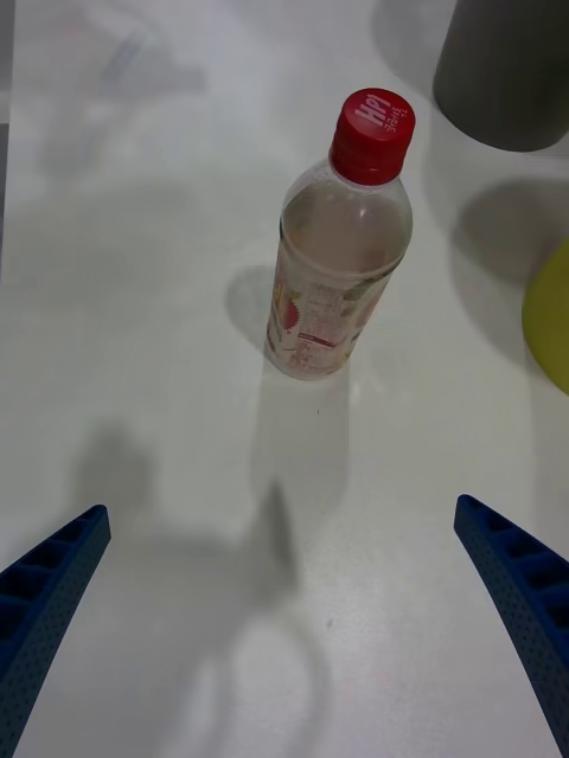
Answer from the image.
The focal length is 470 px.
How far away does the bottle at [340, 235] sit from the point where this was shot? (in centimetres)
21.3 centimetres or so.
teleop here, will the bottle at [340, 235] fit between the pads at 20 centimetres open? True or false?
true
